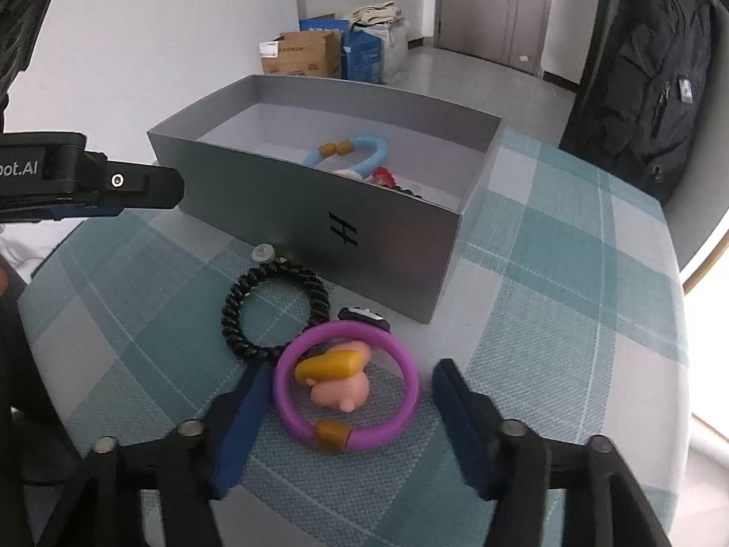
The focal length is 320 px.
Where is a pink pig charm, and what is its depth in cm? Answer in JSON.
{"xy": [341, 390], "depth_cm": 10.0}
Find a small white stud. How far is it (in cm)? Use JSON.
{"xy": [263, 252], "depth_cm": 15.6}
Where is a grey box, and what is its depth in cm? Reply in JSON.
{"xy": [346, 233], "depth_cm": 12.1}
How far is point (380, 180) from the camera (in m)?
0.172
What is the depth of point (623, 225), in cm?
17.6
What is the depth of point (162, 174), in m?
0.114
